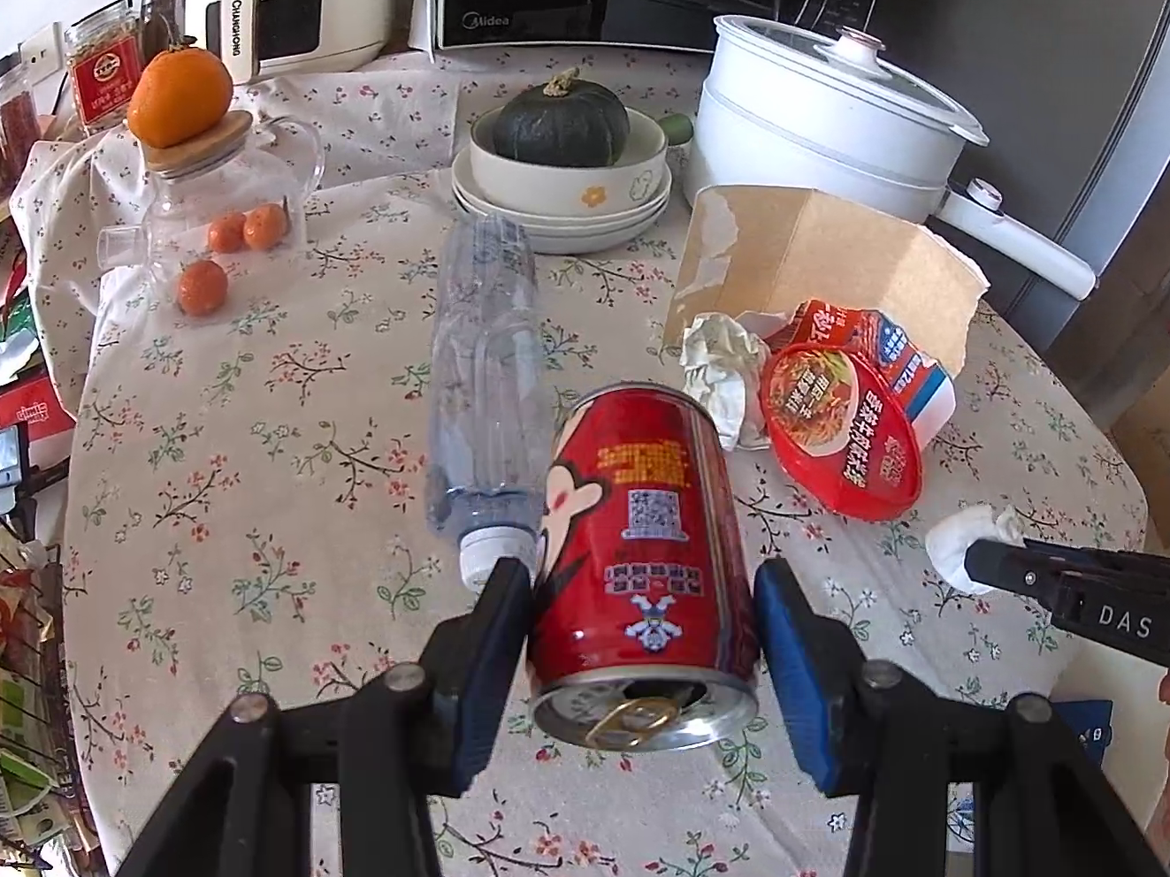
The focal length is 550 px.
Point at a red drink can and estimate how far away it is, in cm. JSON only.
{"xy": [642, 552], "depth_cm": 10.3}
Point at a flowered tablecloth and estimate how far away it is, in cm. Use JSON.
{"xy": [310, 499], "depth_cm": 23.7}
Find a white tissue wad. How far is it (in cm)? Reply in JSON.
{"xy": [952, 548], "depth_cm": 20.6}
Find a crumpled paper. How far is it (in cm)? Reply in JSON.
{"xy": [722, 375], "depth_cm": 26.7}
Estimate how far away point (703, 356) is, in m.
0.264
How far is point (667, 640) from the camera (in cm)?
9.2
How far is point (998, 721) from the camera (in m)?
0.065
